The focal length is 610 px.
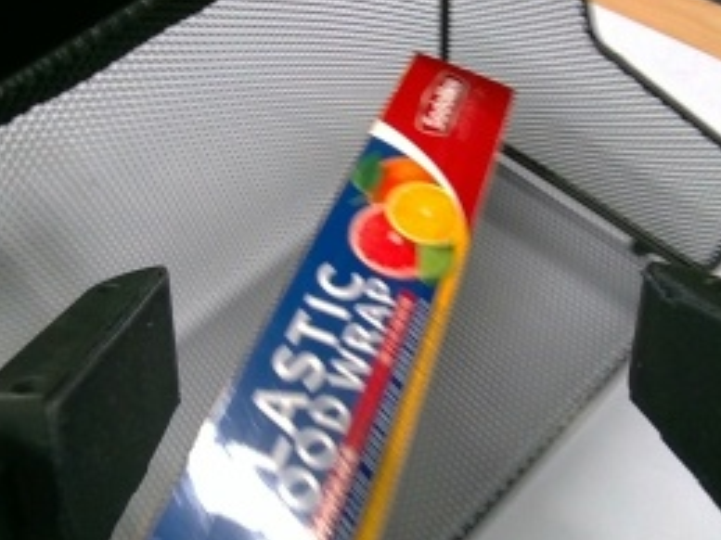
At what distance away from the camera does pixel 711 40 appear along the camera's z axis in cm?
39.3

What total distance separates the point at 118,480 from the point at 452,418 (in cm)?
20.1

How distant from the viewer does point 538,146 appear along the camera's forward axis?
0.314 meters

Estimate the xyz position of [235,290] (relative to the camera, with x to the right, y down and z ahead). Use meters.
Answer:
(-0.066, 0.011, 0.320)

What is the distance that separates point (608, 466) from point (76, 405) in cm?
24.0

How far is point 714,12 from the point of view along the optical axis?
0.410m

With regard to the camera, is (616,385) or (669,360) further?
(616,385)

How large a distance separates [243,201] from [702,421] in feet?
0.974

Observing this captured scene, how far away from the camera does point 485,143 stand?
252mm

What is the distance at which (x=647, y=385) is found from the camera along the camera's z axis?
0.094 meters

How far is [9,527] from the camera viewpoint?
6.5 cm

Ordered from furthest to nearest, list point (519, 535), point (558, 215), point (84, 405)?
point (558, 215), point (519, 535), point (84, 405)

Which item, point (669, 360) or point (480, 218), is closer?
point (669, 360)

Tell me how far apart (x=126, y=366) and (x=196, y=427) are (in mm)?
216

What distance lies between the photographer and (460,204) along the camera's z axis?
0.226 meters

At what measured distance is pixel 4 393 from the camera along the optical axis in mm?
63

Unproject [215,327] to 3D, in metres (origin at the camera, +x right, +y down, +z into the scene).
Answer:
(-0.074, 0.029, 0.309)
